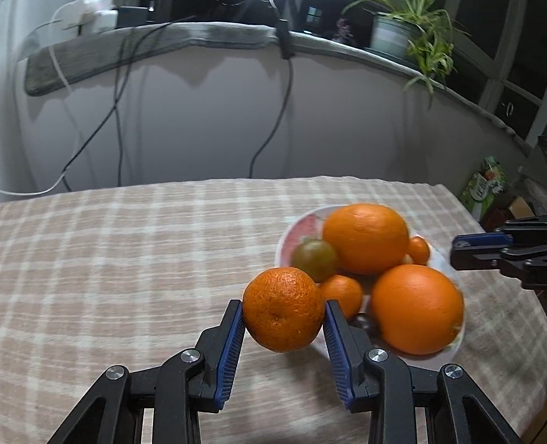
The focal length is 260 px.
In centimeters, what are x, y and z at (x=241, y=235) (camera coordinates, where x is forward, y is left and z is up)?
(24.8, 3.1, -1.3)

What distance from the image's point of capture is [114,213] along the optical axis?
0.238 meters

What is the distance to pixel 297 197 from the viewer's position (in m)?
0.312

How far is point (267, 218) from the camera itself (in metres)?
0.273

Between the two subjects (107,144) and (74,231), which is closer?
(74,231)

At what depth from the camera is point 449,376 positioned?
0.056 m

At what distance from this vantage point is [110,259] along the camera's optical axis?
0.197m

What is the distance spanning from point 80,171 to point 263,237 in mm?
401

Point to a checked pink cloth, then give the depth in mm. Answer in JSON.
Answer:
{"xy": [100, 264], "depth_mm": 191}

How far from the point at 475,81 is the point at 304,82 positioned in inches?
68.46

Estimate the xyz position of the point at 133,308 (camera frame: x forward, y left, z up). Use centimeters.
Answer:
(17.0, 10.9, -6.5)

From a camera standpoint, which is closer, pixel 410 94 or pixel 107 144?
pixel 107 144

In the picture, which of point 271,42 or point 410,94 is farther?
point 410,94

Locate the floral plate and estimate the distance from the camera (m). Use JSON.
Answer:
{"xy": [308, 219], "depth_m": 0.232}

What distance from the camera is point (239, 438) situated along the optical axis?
11.2cm

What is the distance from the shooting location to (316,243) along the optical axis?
0.592ft

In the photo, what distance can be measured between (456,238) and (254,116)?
36.5 centimetres

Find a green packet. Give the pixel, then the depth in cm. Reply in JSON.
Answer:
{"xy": [484, 184], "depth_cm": 60.4}

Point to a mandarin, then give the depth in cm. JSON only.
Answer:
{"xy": [283, 309], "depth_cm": 10.2}

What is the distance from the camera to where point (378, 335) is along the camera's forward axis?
0.158 meters

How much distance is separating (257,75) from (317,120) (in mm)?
145

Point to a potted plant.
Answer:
(411, 29)
